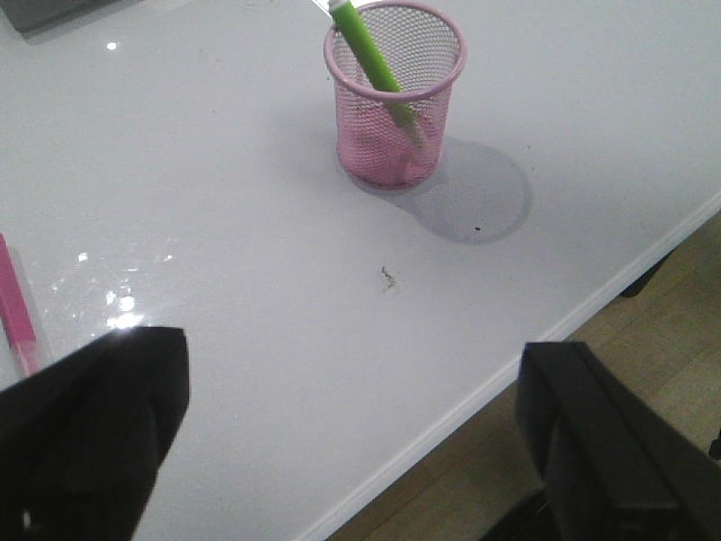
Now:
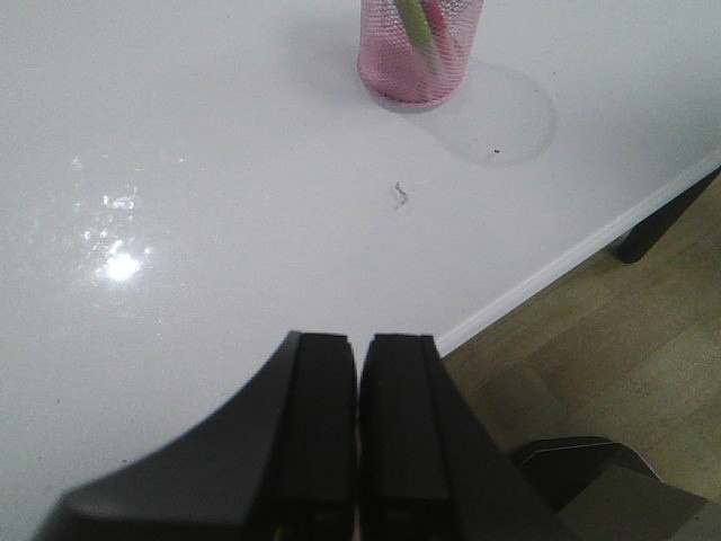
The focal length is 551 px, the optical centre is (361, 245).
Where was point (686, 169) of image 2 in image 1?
[662, 235]
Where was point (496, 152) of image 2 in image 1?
[477, 229]
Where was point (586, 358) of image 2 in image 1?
hidden
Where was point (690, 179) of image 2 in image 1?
[666, 245]
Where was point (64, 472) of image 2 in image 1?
out of view
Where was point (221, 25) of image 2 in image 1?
[206, 119]
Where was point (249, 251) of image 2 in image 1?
[240, 346]
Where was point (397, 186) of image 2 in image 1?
[383, 270]
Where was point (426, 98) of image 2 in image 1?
[403, 181]
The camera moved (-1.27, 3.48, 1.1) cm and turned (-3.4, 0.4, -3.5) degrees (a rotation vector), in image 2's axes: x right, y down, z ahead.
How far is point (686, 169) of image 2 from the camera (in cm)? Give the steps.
In image 1: (662, 235)
Lens distortion: small
With the camera's turn undone = (662, 235) rotated by (3.4, -0.4, 3.5) degrees = (659, 221)
Shift in y = 221 - 169 = 52 px
Pixels from centre = 221 - 245 = -24 px
Depth = (focal length * move down - pixels from centre * move ahead) / shift = (551 * 3.48 - (-24) * 1.1) / 52 = (1917.48 - (-26.4)) / 52 = 1943.88 / 52 = 37.4 cm
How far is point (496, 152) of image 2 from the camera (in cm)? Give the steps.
In image 1: (477, 229)
Lens distortion: small
With the camera's turn undone = (477, 229) rotated by (3.4, -0.4, 3.5) degrees = (475, 203)
Shift in y = 203 - 152 = 51 px
Pixels from centre = 203 - 245 = -42 px
Depth = (focal length * move down - pixels from centre * move ahead) / shift = (551 * 3.48 - (-42) * 1.1) / 51 = (1917.48 - (-46.2)) / 51 = 1963.68 / 51 = 38.5 cm
